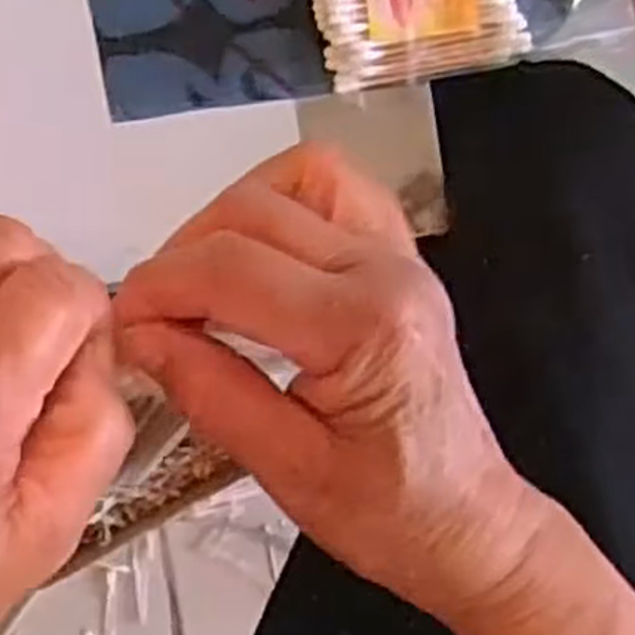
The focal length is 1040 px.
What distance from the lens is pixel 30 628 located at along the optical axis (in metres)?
0.823

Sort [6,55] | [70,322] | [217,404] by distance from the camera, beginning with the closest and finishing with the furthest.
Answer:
[70,322]
[217,404]
[6,55]

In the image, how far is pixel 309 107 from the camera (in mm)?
426

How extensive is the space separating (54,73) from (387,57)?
134mm

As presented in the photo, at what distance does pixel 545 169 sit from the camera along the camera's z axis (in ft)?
1.484

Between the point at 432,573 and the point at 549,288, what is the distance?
0.705 ft

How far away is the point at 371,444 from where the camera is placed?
0.251m

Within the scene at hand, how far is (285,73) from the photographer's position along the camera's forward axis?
0.426m

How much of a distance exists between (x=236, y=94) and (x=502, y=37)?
0.109m

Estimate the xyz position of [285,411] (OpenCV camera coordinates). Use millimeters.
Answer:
(-8, 23, 258)

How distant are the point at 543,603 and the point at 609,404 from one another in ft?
0.589

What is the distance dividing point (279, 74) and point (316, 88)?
0.053 feet

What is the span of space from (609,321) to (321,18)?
0.170 meters

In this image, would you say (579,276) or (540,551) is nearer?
(540,551)

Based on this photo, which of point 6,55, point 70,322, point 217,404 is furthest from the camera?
point 6,55

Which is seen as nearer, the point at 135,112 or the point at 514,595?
the point at 514,595

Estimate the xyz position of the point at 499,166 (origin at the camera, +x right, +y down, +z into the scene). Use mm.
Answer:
(80, -66, 464)

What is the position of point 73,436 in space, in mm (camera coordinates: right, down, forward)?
(-58, 28, 243)

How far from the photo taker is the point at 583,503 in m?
0.430

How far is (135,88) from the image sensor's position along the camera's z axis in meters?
0.421

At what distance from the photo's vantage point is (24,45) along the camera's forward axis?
40.4cm

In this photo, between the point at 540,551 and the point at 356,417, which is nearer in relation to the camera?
the point at 356,417

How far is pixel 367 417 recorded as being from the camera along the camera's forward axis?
24.9 cm
